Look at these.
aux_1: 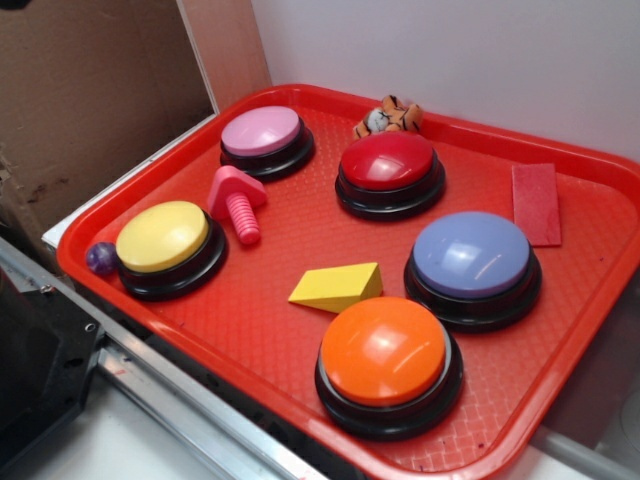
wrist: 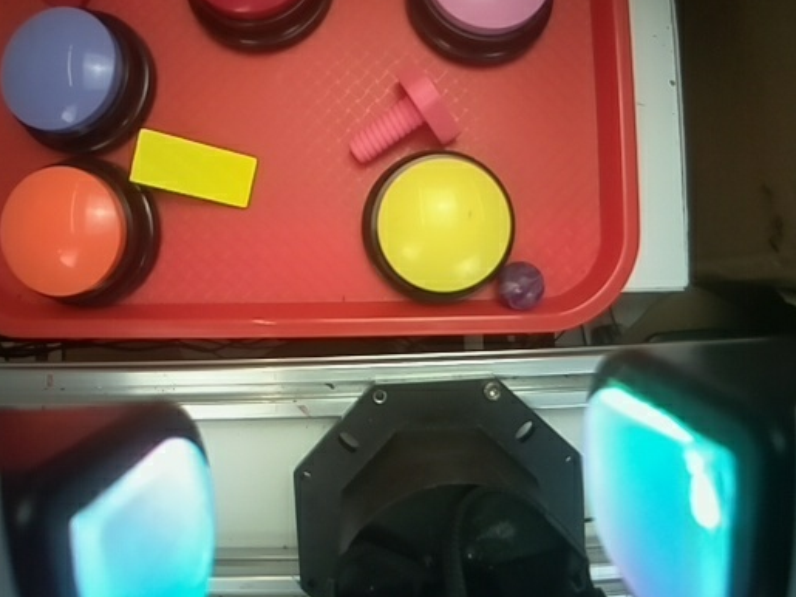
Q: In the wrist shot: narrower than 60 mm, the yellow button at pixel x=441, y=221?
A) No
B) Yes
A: A
